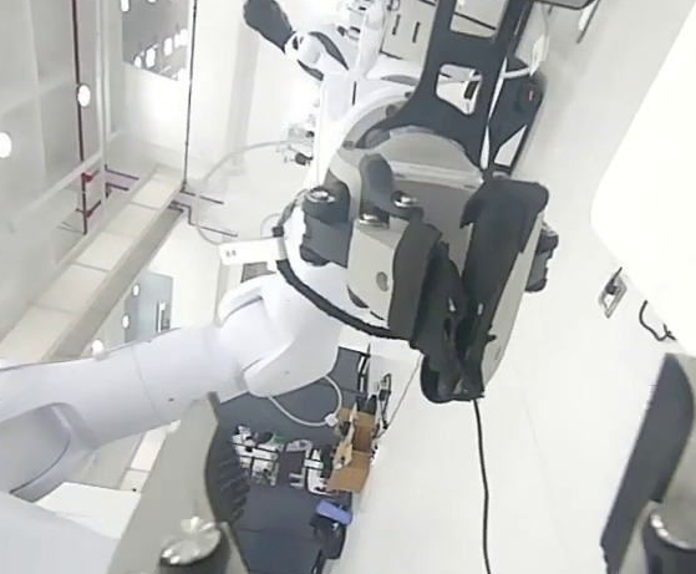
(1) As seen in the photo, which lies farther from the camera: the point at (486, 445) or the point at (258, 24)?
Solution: the point at (258, 24)
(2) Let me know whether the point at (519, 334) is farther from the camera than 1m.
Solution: yes
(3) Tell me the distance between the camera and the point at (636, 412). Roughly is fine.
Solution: 1.5m
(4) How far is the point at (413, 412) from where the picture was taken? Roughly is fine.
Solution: 4.0m
